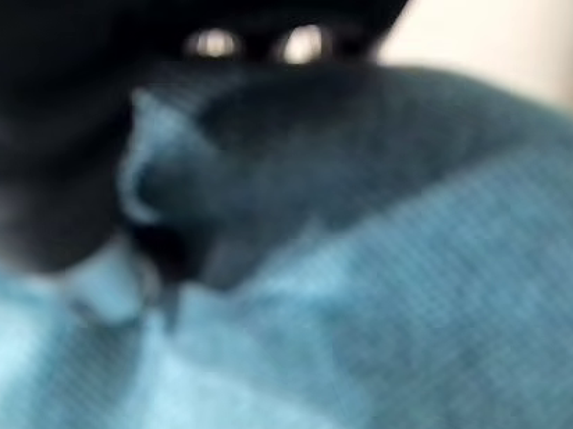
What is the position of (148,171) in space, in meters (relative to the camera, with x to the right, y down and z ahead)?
(-0.029, -0.009, 0.090)

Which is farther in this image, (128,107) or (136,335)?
(136,335)

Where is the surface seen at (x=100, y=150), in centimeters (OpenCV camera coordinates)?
(-2.6, -0.9, 5.8)

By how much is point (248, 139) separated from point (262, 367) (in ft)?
0.155

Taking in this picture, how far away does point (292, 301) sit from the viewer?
0.305 feet

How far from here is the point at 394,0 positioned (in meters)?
0.076

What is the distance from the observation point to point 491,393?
0.092 metres

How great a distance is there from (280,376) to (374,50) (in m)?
0.067

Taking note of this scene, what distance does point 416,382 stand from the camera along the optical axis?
0.091 metres

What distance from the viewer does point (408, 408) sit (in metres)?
0.090

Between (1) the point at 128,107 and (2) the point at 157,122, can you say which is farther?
(2) the point at 157,122

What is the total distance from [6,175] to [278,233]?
5.3 centimetres

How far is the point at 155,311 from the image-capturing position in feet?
0.306

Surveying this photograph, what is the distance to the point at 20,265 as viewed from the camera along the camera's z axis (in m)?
0.066

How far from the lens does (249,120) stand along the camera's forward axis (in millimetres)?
88

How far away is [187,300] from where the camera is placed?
0.094 metres

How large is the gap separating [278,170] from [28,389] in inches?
2.69

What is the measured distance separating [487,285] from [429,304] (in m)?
0.011

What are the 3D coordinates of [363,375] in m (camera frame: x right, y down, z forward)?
(0.015, 0.033, 0.091)

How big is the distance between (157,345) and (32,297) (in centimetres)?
3.0

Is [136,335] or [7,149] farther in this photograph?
[136,335]
